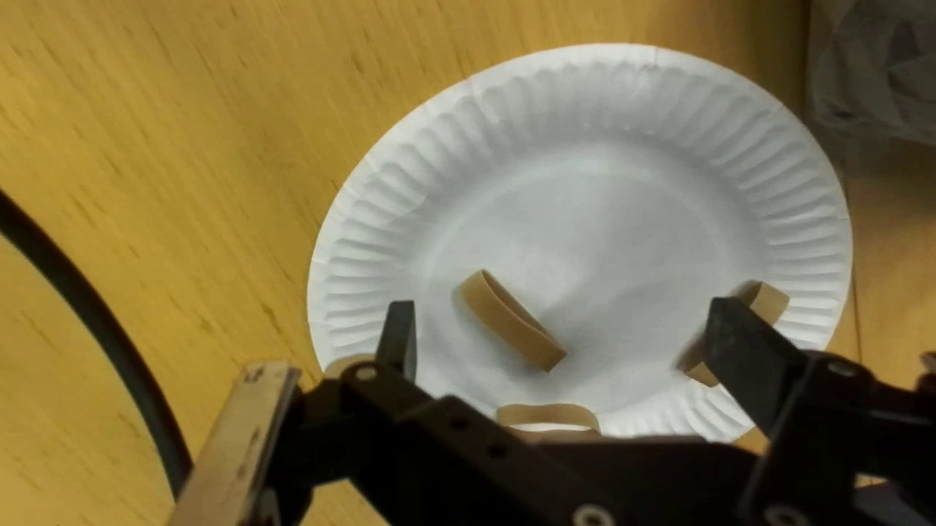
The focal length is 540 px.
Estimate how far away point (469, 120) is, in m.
0.20
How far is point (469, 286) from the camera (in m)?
0.23
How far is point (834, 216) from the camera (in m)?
0.21
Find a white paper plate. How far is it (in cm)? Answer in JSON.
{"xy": [600, 79], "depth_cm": 19.1}
